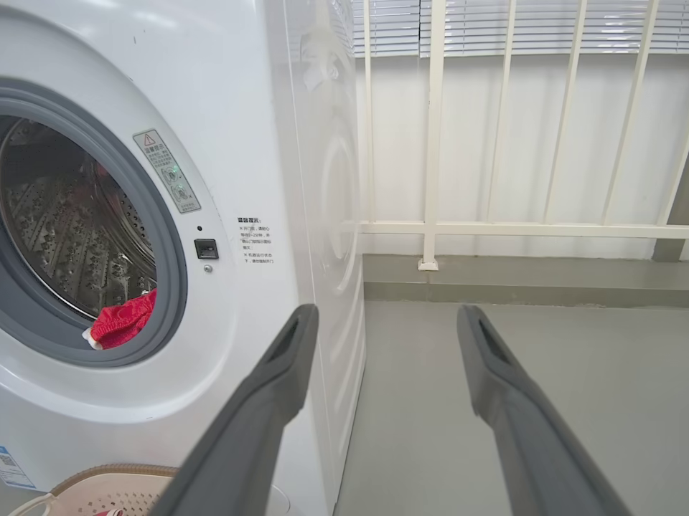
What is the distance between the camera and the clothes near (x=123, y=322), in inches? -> 20.1 in
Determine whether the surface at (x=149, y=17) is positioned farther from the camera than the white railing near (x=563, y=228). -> no
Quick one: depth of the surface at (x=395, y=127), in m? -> 1.264 m
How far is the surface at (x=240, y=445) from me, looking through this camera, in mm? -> 66 mm
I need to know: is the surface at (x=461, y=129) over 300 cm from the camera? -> no
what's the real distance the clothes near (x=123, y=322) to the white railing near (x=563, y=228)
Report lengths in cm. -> 133.8 cm
